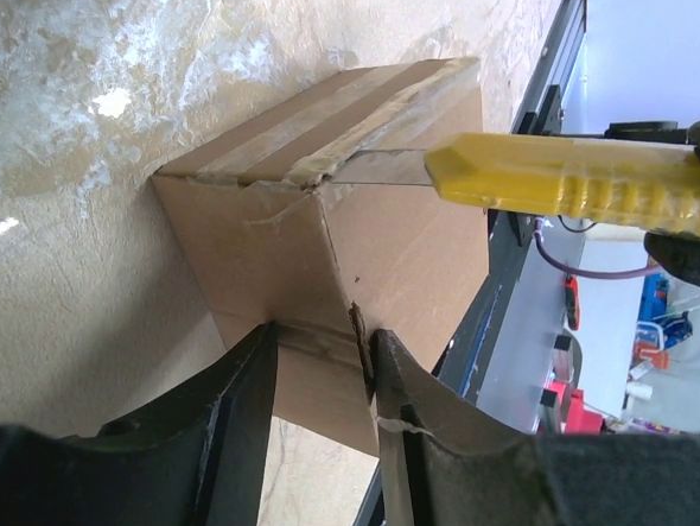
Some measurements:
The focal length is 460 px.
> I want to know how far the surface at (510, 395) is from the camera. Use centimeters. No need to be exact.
The surface at (510, 395) sits about 61 cm away.
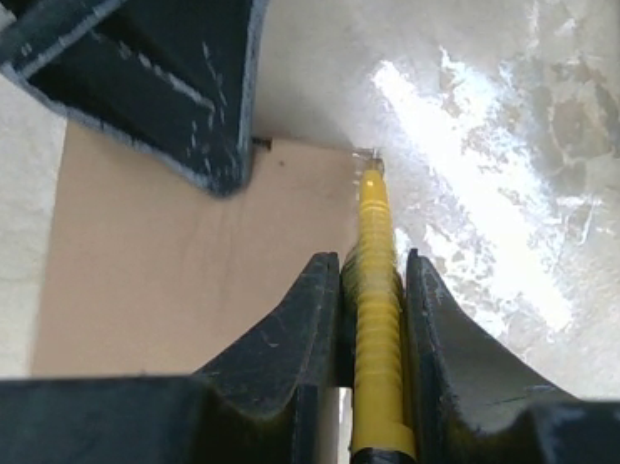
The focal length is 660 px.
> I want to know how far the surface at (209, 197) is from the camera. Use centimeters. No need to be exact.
The surface at (209, 197) sits about 22 cm away.
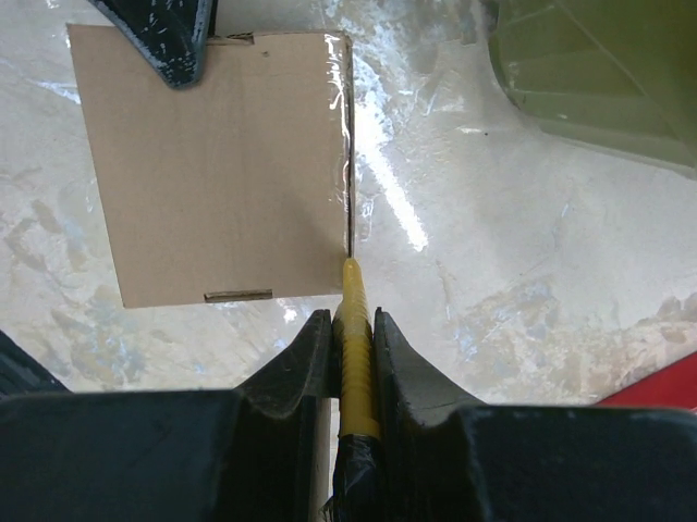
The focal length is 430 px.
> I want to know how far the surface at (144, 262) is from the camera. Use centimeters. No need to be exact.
The surface at (144, 262) sits about 18 cm away.
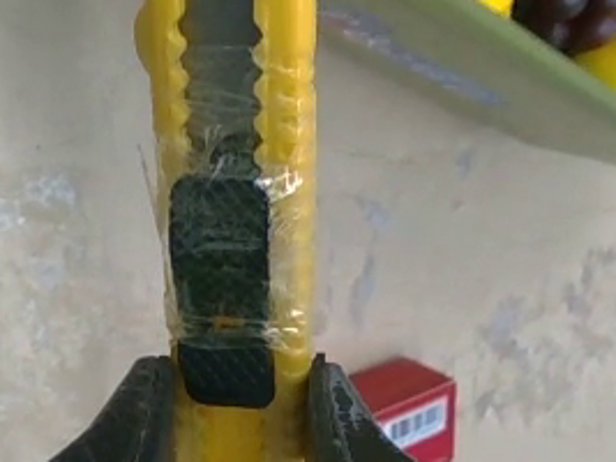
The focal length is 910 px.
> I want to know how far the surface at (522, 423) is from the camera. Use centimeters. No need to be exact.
The surface at (522, 423) sits about 59 cm away.
